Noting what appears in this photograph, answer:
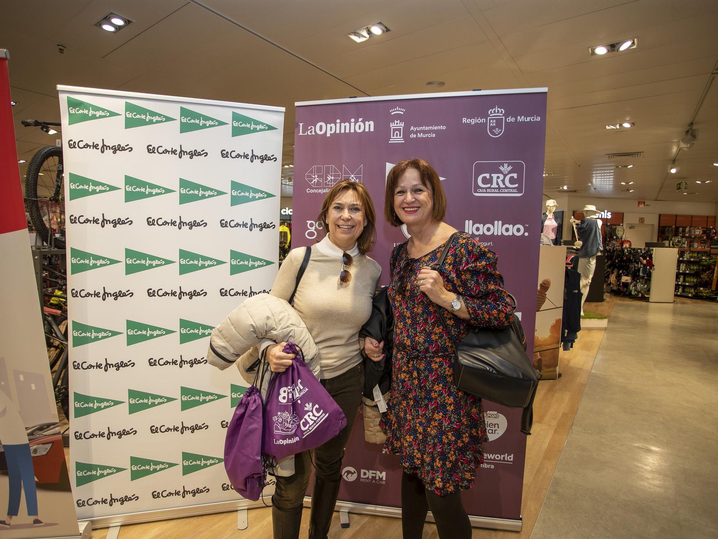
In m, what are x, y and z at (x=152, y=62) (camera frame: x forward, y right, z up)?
(4.86, -2.50, 2.51)

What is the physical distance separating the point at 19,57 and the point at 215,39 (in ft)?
8.01

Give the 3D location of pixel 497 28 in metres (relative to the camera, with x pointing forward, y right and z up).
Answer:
(3.93, 1.33, 2.32)

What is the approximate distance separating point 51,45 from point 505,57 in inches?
199

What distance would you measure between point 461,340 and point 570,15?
12.1 feet

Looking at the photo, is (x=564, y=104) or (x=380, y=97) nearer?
(x=380, y=97)

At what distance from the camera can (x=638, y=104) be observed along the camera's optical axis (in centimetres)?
601

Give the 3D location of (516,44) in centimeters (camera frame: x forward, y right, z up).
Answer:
(426, 164, 234)

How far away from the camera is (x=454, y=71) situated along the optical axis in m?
5.03

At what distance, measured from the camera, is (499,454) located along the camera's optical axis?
2133mm

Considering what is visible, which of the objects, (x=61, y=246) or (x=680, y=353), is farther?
(x=680, y=353)

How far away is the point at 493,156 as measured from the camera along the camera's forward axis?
6.67 feet

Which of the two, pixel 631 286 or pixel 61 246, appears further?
pixel 631 286

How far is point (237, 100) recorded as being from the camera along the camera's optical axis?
6.37 m

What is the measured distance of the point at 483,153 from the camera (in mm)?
2045

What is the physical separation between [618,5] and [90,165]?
13.9ft

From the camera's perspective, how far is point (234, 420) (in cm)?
146

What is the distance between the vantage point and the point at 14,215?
1662mm

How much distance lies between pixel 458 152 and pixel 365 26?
106 inches

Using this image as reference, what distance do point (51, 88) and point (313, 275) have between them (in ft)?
21.2

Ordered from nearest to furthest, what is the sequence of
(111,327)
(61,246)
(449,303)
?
(449,303)
(111,327)
(61,246)

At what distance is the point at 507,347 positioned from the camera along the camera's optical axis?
1413 mm

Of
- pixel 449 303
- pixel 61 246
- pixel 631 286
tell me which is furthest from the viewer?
pixel 631 286
